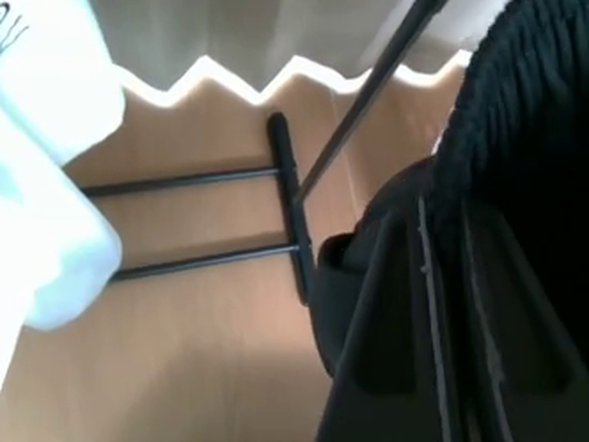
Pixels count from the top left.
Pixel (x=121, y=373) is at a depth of 113.8 centimeters.
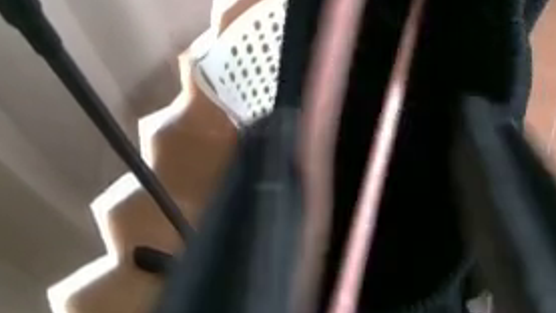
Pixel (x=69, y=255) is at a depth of 123.6 centimeters.
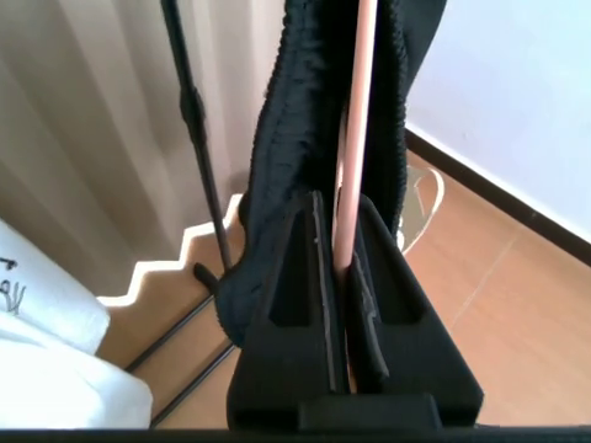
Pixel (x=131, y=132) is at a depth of 85.9 centimeters.
